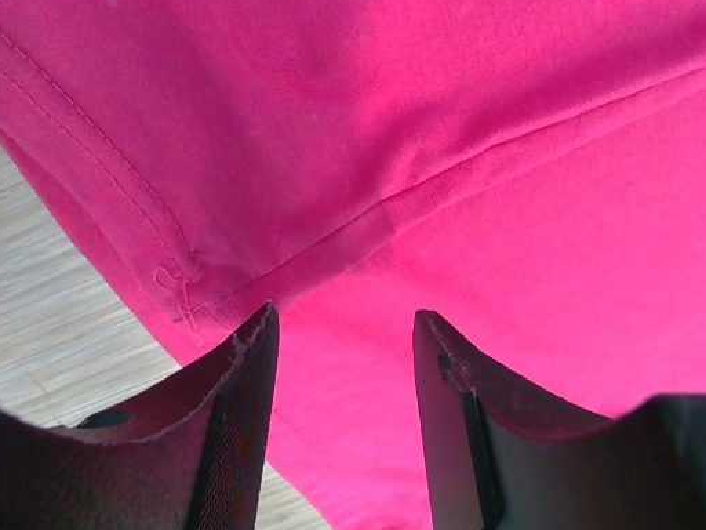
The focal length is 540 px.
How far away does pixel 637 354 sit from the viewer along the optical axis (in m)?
0.23

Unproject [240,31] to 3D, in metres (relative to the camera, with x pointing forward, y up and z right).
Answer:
(0.129, 0.056, -0.027)

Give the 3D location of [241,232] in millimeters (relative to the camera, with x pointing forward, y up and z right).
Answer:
(163, 10, -33)

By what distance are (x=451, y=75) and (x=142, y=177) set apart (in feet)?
0.29

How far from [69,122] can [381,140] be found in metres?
0.08

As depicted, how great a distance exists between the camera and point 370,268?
0.18 metres

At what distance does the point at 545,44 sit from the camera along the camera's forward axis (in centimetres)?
14.1

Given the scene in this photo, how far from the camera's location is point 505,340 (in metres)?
0.21

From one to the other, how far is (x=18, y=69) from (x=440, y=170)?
0.366 feet

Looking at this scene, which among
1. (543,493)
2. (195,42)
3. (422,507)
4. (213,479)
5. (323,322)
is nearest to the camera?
(543,493)

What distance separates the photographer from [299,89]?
0.14 metres

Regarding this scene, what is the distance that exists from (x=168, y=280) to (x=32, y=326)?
0.147ft

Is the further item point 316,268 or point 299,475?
point 299,475

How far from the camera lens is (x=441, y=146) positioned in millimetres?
155

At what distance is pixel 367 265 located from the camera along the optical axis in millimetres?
178

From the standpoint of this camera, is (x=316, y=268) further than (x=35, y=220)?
Yes

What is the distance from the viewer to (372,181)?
159 millimetres

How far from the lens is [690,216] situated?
189 mm

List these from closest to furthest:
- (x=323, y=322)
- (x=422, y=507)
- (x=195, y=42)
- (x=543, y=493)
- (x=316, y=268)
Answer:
(x=543, y=493)
(x=195, y=42)
(x=316, y=268)
(x=323, y=322)
(x=422, y=507)

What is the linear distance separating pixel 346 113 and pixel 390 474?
17.4cm

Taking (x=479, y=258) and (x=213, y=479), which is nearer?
(x=213, y=479)

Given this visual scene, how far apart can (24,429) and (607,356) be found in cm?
23.2

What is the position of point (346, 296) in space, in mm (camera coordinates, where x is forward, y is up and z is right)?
(185, -10, -2)
